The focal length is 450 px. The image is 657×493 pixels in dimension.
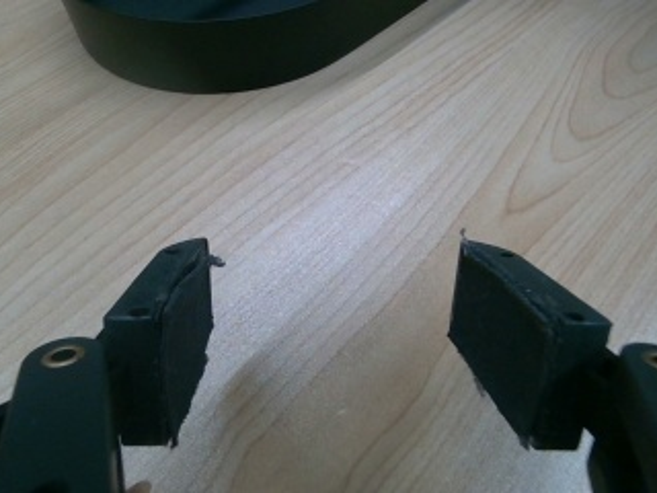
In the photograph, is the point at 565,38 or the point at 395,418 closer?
the point at 395,418

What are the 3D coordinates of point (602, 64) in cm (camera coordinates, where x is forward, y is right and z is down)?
(19.2, 11.2, -7.5)

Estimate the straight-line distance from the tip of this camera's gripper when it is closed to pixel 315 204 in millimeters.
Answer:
42

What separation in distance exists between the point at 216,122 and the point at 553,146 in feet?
0.406

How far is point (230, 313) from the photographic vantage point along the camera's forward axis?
0.416 feet

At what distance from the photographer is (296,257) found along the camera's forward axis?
0.138 metres

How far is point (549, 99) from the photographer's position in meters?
0.180

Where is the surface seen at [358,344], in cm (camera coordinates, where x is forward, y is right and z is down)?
(12.3, 0.8, 2.7)

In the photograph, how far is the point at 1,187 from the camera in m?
0.149

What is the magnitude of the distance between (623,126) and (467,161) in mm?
62

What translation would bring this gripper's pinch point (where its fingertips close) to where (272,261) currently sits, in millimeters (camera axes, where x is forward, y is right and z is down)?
(23, -17, -3)

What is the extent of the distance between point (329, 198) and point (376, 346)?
0.174 ft

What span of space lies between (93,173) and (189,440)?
0.333 ft

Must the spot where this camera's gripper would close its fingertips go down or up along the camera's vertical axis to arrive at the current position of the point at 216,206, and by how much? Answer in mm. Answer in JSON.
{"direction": "up", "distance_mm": 21}

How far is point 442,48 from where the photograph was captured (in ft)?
0.646

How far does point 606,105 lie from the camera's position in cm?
17.8

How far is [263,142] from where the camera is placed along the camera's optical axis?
16.4 centimetres

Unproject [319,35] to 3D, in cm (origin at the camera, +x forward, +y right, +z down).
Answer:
(17.6, -0.4, -8.3)

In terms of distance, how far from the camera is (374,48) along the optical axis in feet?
0.644

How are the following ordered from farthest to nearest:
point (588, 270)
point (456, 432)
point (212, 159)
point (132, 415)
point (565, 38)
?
point (565, 38), point (212, 159), point (588, 270), point (456, 432), point (132, 415)

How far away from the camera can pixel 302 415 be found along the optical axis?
0.112 metres

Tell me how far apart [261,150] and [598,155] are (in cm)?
11.9

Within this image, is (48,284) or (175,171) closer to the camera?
(48,284)

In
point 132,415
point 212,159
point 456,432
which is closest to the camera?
point 132,415

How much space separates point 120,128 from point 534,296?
15.6 centimetres

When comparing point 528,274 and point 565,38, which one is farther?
point 565,38

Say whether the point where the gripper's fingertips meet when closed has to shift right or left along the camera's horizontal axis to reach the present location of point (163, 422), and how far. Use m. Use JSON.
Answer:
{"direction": "left", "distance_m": 0.026}
